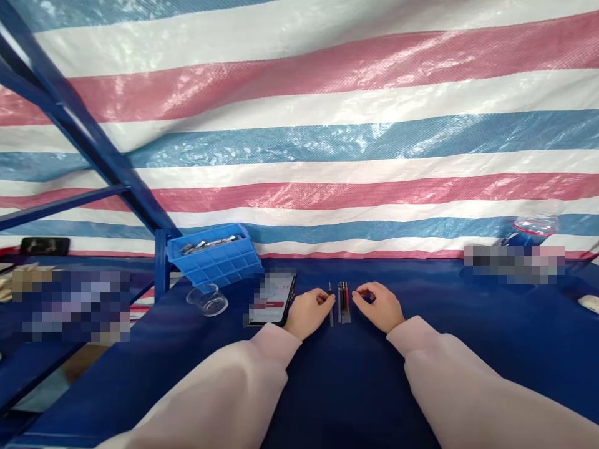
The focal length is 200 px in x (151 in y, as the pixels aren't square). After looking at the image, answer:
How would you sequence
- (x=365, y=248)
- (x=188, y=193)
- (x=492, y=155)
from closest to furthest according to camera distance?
(x=492, y=155)
(x=188, y=193)
(x=365, y=248)

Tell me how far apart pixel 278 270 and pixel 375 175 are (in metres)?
0.381

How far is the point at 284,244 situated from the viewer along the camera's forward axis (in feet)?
1.770

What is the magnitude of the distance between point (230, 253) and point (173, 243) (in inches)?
4.93

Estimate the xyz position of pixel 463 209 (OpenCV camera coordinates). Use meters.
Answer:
(0.360, -0.044, 0.389)

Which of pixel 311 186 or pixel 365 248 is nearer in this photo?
pixel 311 186

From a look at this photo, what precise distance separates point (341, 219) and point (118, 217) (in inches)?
22.64

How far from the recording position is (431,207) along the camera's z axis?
1.287 ft

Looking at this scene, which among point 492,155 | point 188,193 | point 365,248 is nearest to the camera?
point 492,155

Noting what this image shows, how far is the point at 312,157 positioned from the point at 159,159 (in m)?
0.300

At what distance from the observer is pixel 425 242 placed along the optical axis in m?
0.472

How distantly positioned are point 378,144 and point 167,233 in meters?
0.538

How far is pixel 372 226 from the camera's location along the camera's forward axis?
18.12 inches

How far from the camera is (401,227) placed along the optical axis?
453 mm

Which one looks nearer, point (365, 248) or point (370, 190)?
point (370, 190)

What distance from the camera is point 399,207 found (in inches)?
15.88

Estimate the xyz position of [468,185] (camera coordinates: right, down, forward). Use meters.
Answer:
(0.336, -0.105, 0.350)

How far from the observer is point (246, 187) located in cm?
44.5

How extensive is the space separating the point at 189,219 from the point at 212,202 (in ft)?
0.339

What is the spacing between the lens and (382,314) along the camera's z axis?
0.328m

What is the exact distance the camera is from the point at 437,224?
433 millimetres

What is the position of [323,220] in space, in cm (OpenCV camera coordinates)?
(5.5, -1.2, 44.2)
